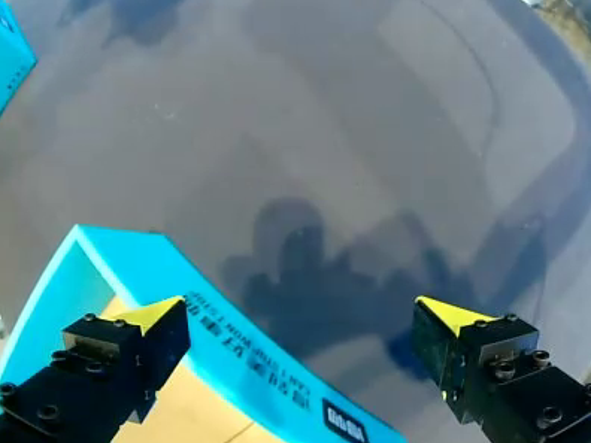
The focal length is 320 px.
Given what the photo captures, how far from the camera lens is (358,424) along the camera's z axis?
0.836 ft

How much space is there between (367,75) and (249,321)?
30.1cm

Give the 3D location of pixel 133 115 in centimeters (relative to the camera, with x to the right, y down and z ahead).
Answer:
(-20.1, -12.5, 33.7)

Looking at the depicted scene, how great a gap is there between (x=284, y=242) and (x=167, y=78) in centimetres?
24.5

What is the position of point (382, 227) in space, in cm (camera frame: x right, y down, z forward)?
(9.0, 0.7, 31.8)

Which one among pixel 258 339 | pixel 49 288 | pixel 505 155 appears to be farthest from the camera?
pixel 505 155

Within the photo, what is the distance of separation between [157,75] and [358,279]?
0.340 meters

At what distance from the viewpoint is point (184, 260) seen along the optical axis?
1.033ft

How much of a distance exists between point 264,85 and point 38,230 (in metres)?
0.367

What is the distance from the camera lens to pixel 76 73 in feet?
1.137

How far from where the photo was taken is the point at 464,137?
0.322 metres

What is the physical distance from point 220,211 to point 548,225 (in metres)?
0.402

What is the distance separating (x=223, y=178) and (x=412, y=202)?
0.665 feet

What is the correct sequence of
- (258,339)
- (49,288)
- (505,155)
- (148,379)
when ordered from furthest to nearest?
(505,155)
(258,339)
(49,288)
(148,379)

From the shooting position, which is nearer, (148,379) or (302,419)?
(148,379)

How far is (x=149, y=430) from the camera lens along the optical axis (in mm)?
303

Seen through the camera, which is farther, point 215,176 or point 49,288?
point 215,176

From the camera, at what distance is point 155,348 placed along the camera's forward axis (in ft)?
0.291

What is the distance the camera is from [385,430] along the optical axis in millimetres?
282

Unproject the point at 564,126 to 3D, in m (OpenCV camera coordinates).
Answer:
(0.391, -0.123, 0.317)

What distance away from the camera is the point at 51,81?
349 millimetres

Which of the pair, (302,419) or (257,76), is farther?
(257,76)

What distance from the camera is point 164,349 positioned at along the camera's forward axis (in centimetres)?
9.5
